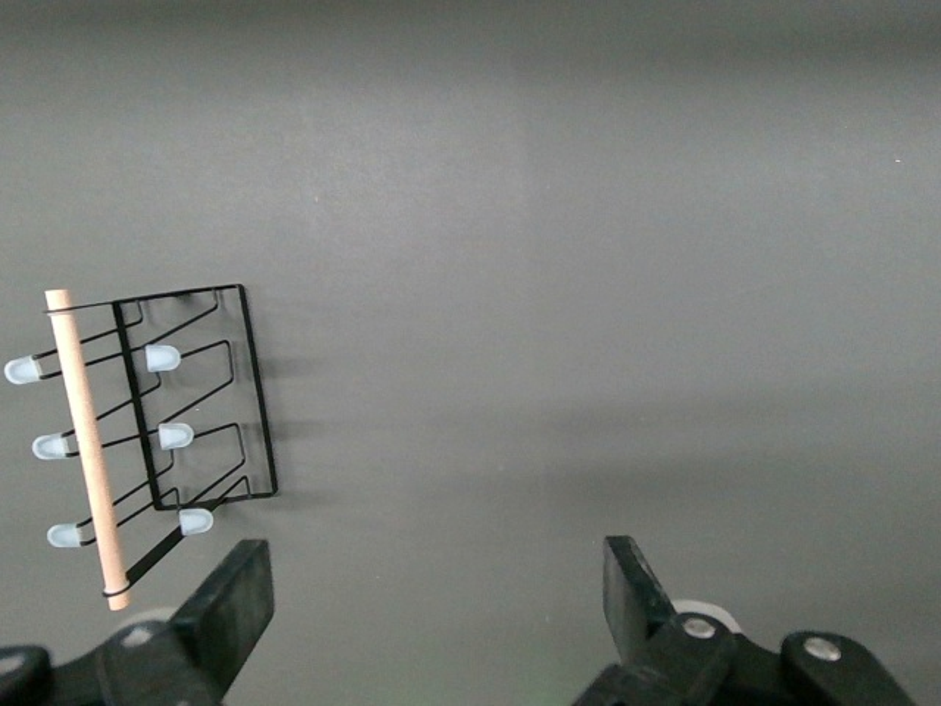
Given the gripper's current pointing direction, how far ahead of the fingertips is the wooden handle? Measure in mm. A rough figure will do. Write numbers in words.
two hundred fifty-two millimetres
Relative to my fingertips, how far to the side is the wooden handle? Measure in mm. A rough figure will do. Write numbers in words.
two hundred ninety-three millimetres to the left
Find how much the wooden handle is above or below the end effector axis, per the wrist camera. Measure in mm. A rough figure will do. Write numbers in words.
eighty-five millimetres up
